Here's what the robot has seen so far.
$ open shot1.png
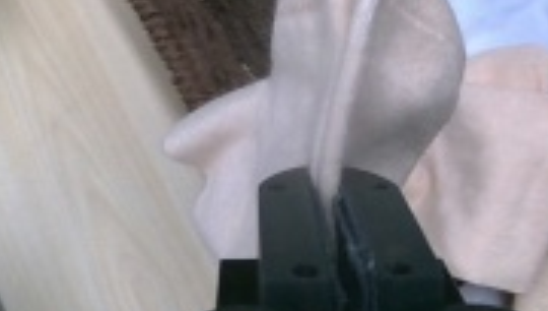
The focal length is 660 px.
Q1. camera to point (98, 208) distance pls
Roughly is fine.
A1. 34cm

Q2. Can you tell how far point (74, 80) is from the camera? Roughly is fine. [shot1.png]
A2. 36cm

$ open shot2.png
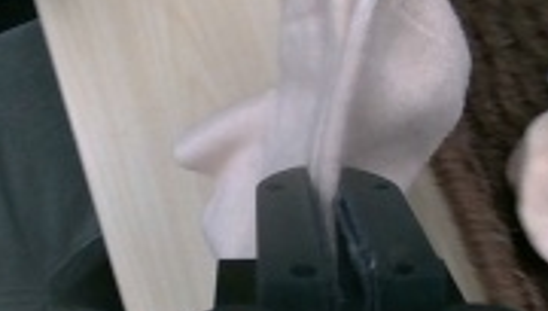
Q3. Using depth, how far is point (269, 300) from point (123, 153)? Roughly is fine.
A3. 27cm

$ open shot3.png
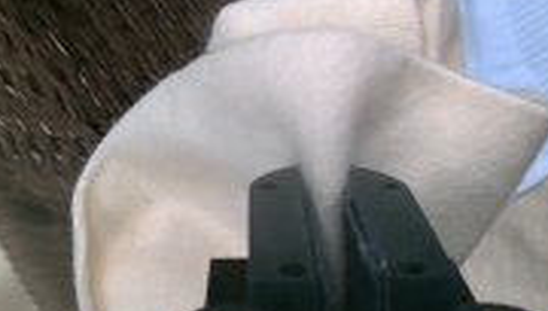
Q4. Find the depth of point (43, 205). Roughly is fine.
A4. 18cm

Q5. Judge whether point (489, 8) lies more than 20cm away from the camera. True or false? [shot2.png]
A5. true

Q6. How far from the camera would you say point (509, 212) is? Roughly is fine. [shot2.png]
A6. 28cm

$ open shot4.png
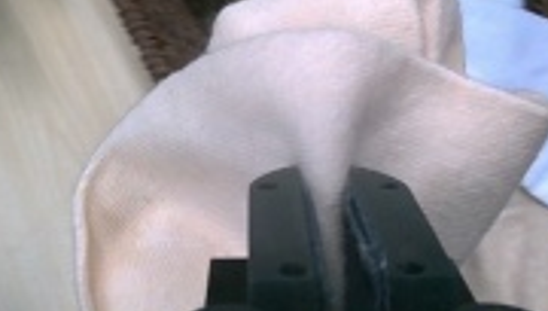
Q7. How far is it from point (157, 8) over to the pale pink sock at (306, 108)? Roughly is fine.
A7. 18cm

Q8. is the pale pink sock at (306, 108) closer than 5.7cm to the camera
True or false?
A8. false

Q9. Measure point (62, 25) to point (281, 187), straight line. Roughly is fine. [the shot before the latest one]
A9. 23cm

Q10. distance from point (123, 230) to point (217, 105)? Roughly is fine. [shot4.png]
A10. 4cm

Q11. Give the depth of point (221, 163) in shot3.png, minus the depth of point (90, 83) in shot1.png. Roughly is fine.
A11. -24cm

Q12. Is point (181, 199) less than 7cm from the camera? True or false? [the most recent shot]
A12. false

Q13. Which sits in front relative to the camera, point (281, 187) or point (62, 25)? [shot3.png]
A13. point (281, 187)

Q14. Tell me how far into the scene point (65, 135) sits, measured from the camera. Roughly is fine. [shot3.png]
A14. 22cm

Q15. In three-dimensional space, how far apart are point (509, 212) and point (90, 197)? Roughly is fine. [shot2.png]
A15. 29cm

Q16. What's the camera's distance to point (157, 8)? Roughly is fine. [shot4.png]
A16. 26cm

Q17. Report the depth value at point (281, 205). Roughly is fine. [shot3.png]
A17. 9cm

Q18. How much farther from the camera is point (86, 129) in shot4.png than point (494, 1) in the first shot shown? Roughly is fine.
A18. 5cm

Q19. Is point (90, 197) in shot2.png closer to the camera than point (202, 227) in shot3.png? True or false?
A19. false

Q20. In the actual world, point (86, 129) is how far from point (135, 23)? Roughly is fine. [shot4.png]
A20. 14cm

